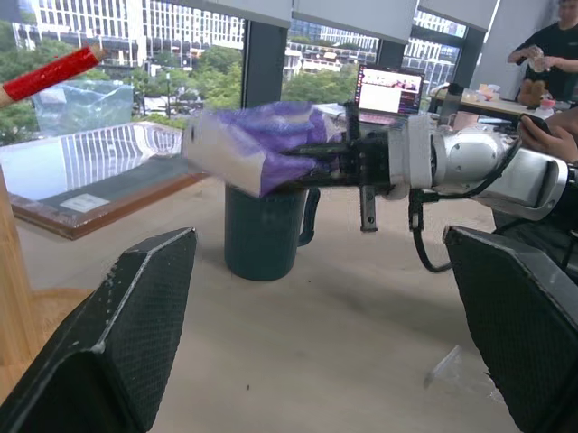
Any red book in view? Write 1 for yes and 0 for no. 0
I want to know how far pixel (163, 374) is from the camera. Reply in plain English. The depth is 7.5 cm.
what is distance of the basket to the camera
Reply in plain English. The camera can't see the basket from here.
